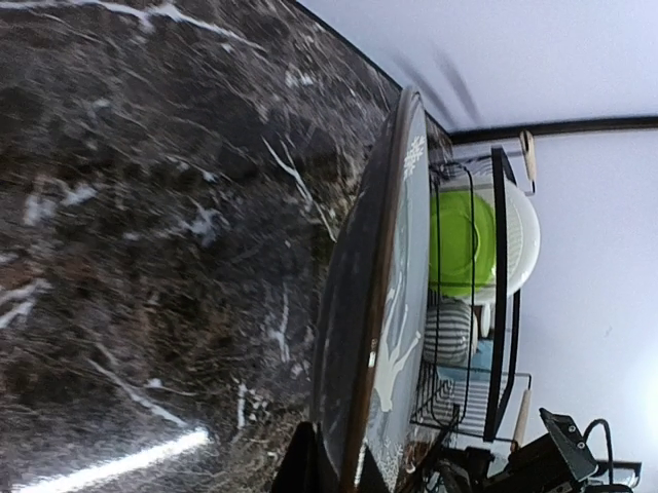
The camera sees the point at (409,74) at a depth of 53.8 cm.
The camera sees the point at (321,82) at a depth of 35.2 cm.
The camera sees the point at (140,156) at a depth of 19.4 cm.
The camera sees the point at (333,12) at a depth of 36.6 cm.
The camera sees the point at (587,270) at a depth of 67.5 cm.
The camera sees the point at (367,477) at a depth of 6.3 cm.
